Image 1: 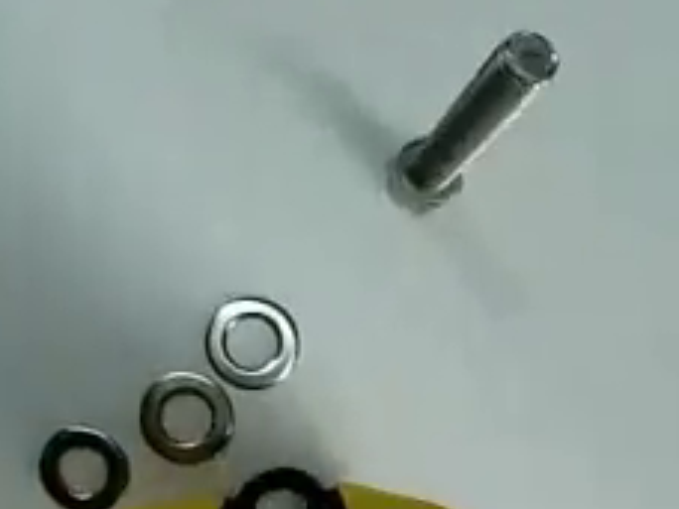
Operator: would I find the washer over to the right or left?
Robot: left
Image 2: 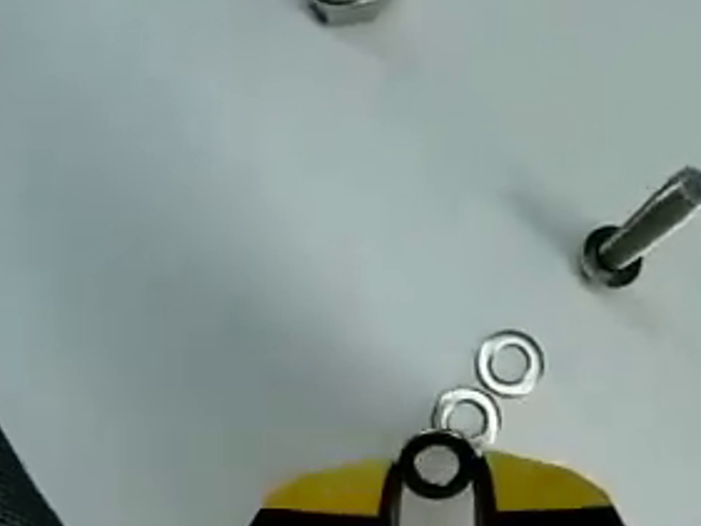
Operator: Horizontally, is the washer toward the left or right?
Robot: right
